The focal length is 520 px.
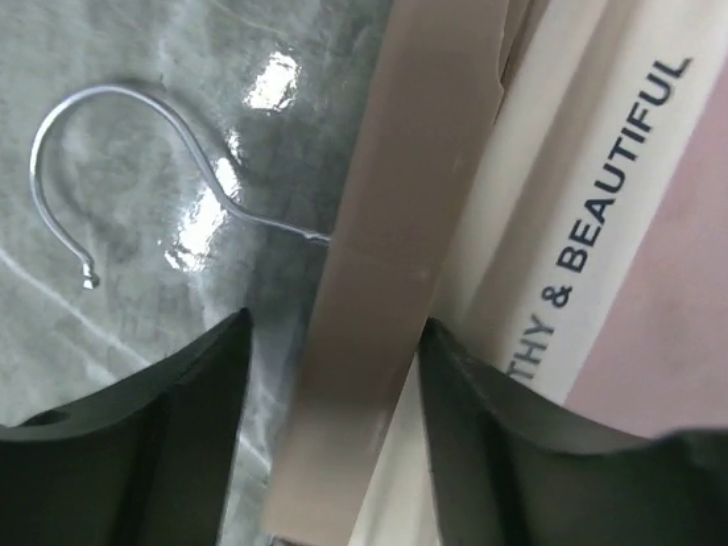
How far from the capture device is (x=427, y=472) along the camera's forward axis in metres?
0.149

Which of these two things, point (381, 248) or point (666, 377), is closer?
point (381, 248)

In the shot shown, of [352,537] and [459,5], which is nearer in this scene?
[459,5]

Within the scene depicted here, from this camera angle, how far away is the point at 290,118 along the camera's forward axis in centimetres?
13.2

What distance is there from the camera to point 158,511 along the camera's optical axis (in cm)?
8.3

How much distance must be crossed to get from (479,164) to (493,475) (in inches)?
2.80

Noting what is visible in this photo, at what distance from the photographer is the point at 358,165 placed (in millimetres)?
117

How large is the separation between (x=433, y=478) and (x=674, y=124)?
0.331 feet

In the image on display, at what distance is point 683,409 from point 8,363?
21.7 centimetres

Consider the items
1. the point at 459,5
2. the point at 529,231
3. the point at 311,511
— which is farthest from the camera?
the point at 311,511

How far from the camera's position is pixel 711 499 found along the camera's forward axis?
32mm

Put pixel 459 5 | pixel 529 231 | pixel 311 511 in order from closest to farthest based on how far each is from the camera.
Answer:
pixel 459 5
pixel 529 231
pixel 311 511

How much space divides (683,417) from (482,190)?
11.0 cm

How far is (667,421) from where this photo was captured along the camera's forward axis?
0.169 m

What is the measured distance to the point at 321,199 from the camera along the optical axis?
0.141 m

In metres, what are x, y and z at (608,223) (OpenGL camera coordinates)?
(0.060, 0.012, -0.127)

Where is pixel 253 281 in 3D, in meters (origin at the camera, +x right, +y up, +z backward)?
(-0.032, -0.002, -0.150)

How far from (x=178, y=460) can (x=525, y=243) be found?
0.091 meters

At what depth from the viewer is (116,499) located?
6.9 cm

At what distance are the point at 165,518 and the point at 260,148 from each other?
0.293ft

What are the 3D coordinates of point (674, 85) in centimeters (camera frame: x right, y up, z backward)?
(7.1, 4.3, -11.8)

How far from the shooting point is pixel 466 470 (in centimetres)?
8.6

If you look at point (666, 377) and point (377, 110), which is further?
point (666, 377)
